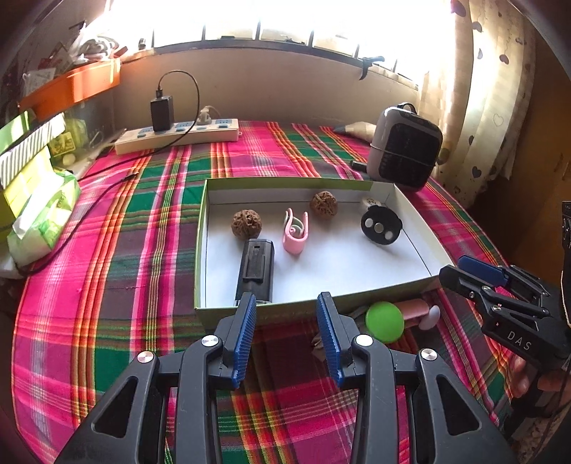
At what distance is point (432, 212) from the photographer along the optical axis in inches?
12.39

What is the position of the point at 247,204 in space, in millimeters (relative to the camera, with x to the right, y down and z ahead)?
(-43, -44, 246)

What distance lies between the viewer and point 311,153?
0.38 m

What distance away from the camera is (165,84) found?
389 millimetres

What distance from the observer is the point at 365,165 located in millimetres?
361

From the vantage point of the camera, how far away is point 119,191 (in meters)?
0.24

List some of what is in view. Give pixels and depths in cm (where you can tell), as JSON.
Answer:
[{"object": "black block", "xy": [255, 268], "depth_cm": 16.3}, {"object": "plaid cloth", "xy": [125, 250], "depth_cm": 18.1}, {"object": "tray", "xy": [201, 250]}, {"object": "pink clip", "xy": [294, 232], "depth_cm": 20.7}]

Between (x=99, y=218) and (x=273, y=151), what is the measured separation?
29.6cm

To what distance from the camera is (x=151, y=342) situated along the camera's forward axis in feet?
0.43

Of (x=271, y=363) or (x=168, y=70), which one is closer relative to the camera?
(x=271, y=363)

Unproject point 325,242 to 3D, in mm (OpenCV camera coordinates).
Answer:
(41, -1, 224)

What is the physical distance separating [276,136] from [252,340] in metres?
0.40

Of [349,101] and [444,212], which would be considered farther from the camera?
[349,101]

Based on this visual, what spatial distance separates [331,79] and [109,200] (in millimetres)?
592

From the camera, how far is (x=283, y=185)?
0.24 meters

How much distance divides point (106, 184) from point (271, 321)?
318 mm

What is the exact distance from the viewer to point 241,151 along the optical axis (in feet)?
1.13

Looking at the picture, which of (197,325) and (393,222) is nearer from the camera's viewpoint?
(197,325)
